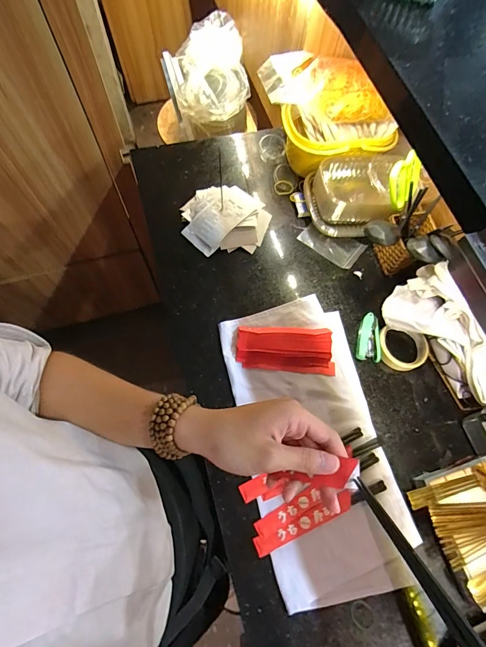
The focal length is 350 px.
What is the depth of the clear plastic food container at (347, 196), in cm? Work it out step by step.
Edge pixels: (304, 196), (389, 196)
Real size ≈ 17.9 cm
Size in the image = 389 - 304 = 85 px
Distance from the camera = focal length · real size / size in the image = 350 · 17.9 / 85 = 73.7 cm
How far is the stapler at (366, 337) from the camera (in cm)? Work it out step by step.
Edge pixels: (370, 312), (370, 360)
Real size ≈ 8.9 cm
Size in the image = 360 - 312 = 48 px
Distance from the camera = focal length · real size / size in the image = 350 · 8.9 / 48 = 64.9 cm
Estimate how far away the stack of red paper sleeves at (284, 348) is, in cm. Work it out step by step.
Edge pixels: (235, 349), (331, 352)
Real size ≈ 17.1 cm
Size in the image = √((331 - 235)² + (352 - 349)²) = 96 px
Distance from the camera = focal length · real size / size in the image = 350 · 17.1 / 96 = 62.3 cm
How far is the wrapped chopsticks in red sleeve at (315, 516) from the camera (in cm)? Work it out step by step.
Edge pixels: (256, 551), (382, 481)
Real size ≈ 22.1 cm
Size in the image = √((382 - 256)² + (551 - 481)²) = 144 px
Distance from the camera = focal length · real size / size in the image = 350 · 22.1 / 144 = 53.7 cm
